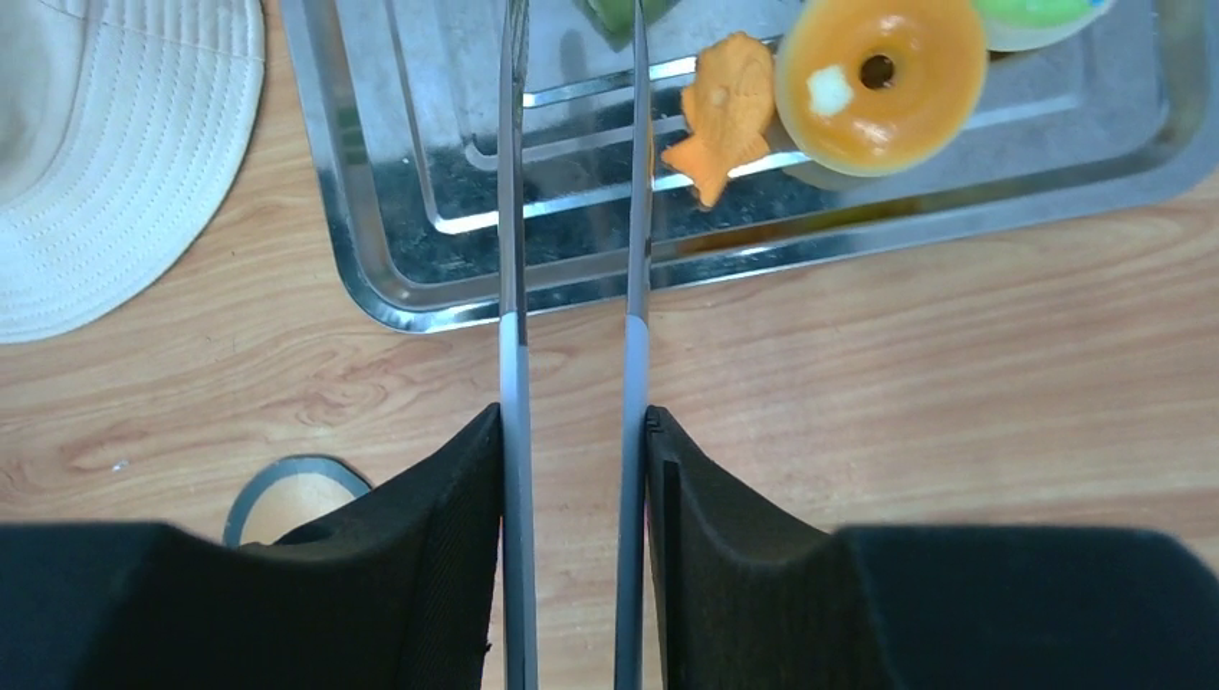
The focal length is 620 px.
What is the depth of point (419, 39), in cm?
25.8
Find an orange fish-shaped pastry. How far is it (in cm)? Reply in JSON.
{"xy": [729, 94], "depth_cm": 23.1}
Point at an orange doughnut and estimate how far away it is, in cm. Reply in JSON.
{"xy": [881, 58], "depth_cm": 21.5}
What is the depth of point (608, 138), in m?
0.254
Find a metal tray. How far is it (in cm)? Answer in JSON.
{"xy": [1090, 137], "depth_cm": 23.3}
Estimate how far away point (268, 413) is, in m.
0.286
